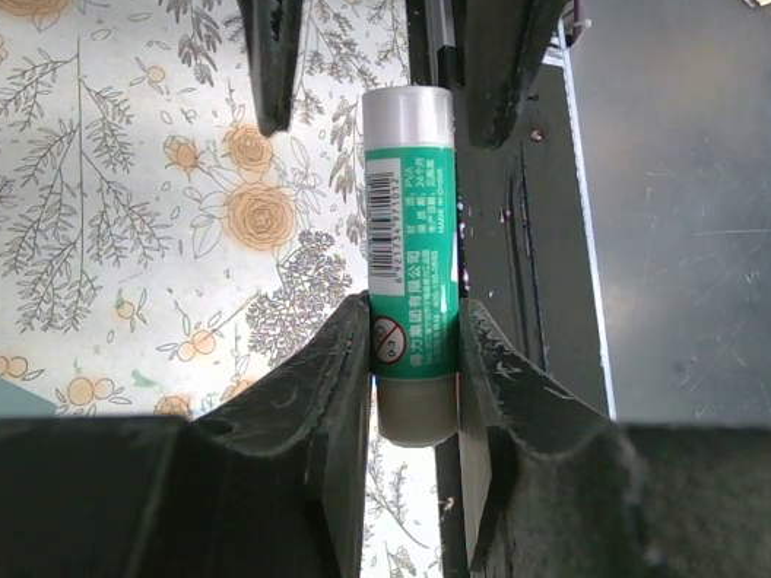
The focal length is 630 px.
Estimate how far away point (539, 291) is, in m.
0.457
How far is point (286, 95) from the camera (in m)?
0.117
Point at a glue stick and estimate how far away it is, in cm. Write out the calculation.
Pixel: (411, 228)
Edges: (407, 85), (417, 447)
Apparent size = sqrt((417 - 407)^2 + (447 - 85)^2) = 362 px
Actual size: about 7.4 cm
Depth = focal length * actual size / apparent size = 630 * 7.4 / 362 = 12.9 cm
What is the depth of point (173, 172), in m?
0.343
